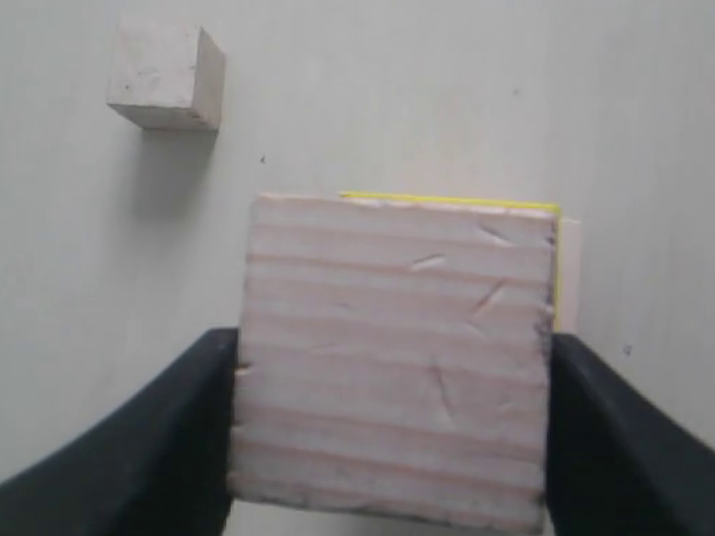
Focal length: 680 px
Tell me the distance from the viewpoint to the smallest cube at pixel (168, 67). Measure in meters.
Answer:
Around 0.303m.
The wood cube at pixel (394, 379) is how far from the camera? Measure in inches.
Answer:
Around 3.9in.
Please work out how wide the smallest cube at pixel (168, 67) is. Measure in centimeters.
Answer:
Around 5.0cm.
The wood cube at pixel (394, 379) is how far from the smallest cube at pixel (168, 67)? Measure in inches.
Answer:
Around 9.5in.
